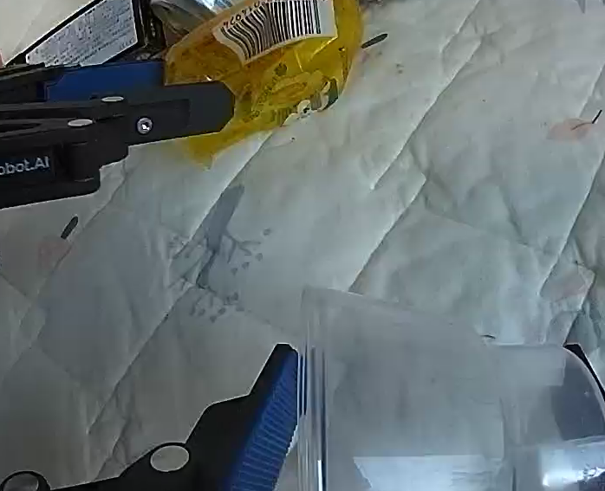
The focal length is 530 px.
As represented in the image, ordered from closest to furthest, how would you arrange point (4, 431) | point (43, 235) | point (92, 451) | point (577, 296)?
1. point (577, 296)
2. point (92, 451)
3. point (4, 431)
4. point (43, 235)

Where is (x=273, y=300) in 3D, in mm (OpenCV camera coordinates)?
(-11, 21, 200)

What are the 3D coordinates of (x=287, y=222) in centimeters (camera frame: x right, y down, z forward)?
(-0.6, -0.9, 21.4)

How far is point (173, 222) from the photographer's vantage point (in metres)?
0.236

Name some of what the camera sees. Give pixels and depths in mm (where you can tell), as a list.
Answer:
- clear plastic cup (426, 455)
- quilt (599, 196): 173 mm
- wrapper (278, 48): 196 mm

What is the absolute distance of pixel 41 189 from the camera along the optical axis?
0.439 feet

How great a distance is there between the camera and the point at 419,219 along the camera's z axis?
19.4 cm

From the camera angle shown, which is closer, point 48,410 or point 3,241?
point 48,410

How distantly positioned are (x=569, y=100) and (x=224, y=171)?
6.05 inches

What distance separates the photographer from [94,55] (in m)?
0.275

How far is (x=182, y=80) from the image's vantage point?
0.706 feet

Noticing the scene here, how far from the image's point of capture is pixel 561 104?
19.6cm

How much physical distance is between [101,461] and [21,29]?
368 mm

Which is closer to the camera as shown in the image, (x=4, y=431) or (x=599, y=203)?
(x=599, y=203)

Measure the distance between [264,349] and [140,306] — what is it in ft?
0.209

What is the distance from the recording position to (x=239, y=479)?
0.263 ft

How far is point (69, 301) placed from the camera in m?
0.237
